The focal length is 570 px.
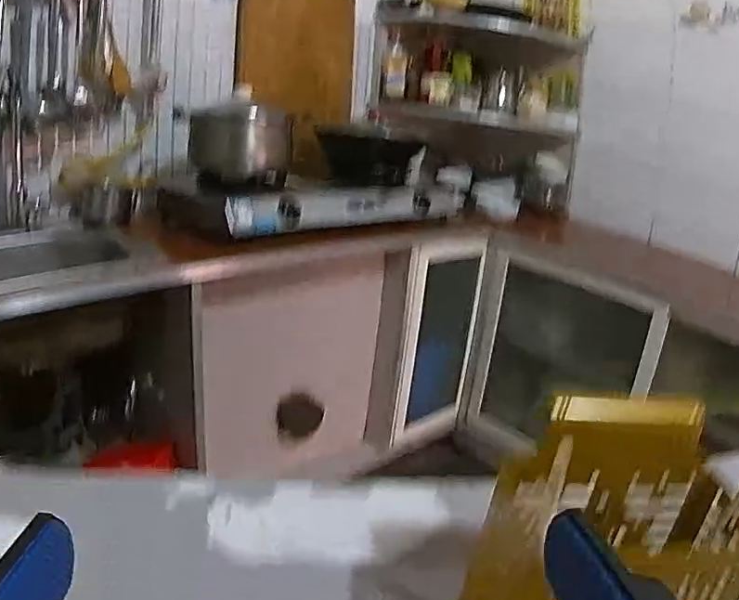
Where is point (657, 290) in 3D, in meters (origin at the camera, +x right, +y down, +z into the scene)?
(0.697, -0.038, 1.264)

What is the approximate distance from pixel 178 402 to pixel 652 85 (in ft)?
5.745

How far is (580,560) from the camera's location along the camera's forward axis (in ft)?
0.309

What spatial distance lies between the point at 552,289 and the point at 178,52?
119.4cm

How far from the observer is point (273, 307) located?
1.206m

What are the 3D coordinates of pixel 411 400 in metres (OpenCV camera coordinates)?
(0.121, 0.281, 1.600)

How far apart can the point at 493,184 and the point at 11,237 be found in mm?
1556

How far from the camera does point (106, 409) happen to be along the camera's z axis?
1326mm

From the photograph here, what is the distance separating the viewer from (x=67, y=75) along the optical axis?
1170mm

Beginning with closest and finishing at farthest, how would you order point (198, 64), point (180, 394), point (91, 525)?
point (91, 525) < point (180, 394) < point (198, 64)

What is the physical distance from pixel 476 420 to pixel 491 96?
106.6 cm

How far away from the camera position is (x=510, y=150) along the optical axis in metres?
2.086

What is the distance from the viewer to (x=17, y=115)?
1.053m

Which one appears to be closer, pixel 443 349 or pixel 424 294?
pixel 424 294

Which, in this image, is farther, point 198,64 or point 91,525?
point 198,64

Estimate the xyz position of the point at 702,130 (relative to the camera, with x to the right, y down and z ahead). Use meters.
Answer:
(1.093, -0.572, 1.594)

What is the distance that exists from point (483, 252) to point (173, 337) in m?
0.903

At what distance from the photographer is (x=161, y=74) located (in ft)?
4.241

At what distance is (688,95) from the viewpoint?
5.251ft

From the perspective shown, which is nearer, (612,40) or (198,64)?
(198,64)

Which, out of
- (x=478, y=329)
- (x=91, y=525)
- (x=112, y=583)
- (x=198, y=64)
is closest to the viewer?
(x=112, y=583)

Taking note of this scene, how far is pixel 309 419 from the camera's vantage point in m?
1.397

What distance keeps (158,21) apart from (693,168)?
1.662 meters
